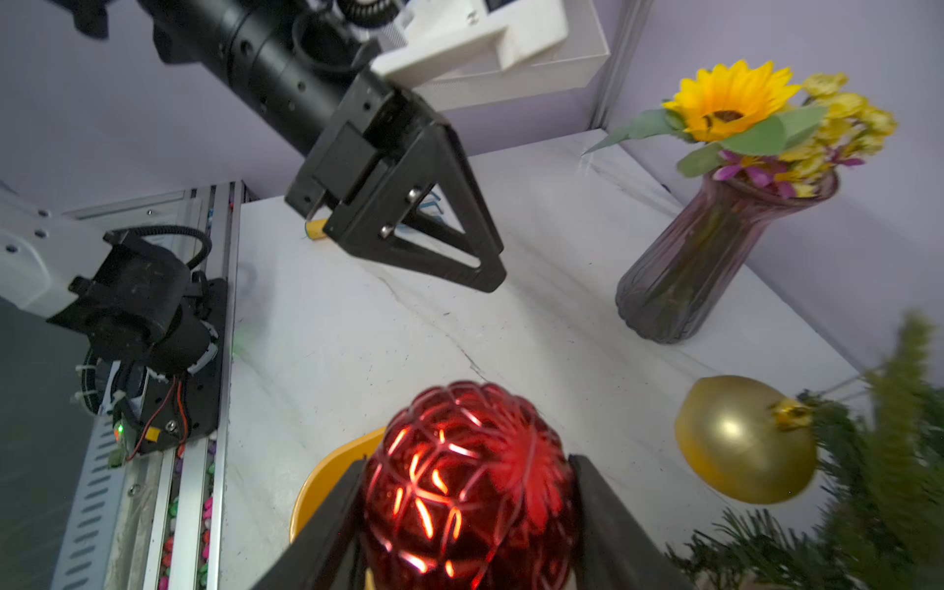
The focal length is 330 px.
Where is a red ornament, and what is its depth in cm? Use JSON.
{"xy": [440, 470], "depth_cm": 6.8}
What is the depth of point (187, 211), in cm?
53.7
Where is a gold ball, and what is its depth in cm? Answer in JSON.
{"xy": [752, 457], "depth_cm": 15.1}
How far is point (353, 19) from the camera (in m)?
0.160
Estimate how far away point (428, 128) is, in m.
0.136
